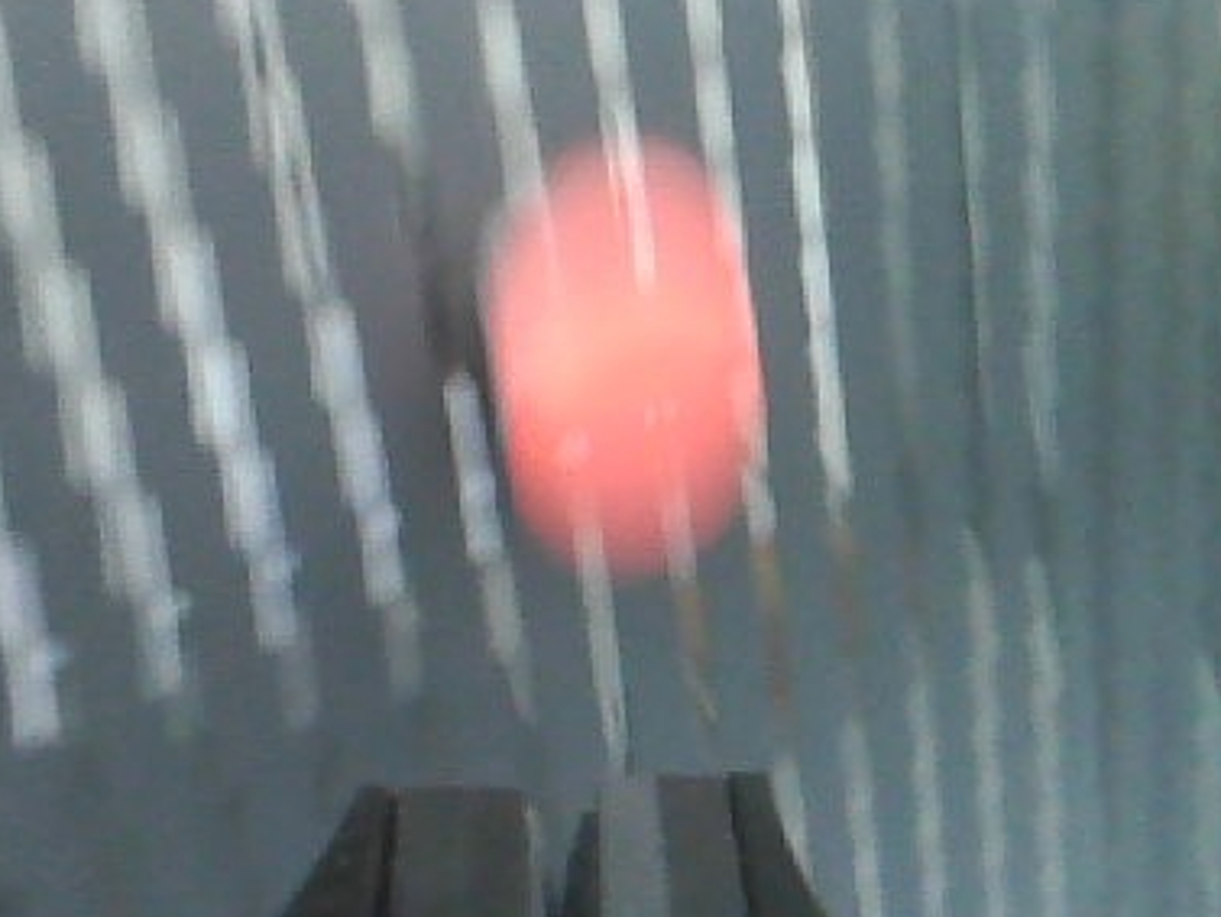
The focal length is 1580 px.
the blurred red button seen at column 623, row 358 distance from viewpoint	0.203 m
